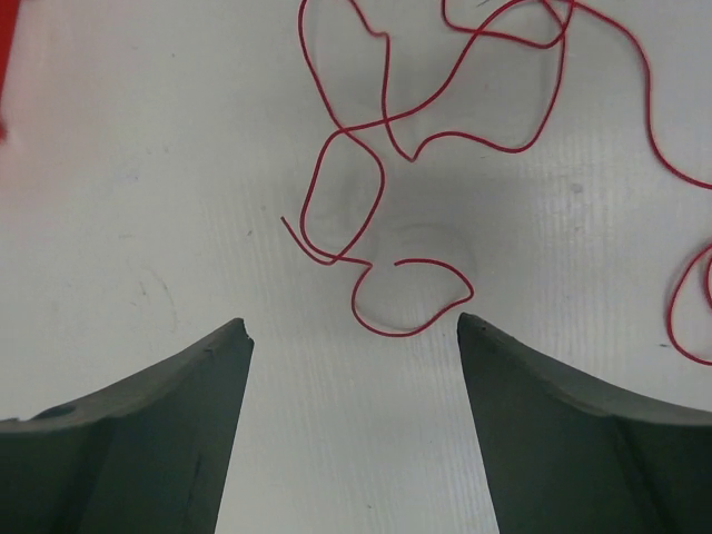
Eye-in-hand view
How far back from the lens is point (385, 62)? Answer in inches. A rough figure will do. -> The depth is 8 inches.
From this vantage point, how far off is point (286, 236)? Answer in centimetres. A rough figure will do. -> Looks like 23 centimetres.
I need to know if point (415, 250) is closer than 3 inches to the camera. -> no
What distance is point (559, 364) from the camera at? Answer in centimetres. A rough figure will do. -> It's roughly 10 centimetres from the lens.
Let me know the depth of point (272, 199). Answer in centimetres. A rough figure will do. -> Its depth is about 23 centimetres.
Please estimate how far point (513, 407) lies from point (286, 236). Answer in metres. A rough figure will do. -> About 0.16 metres.
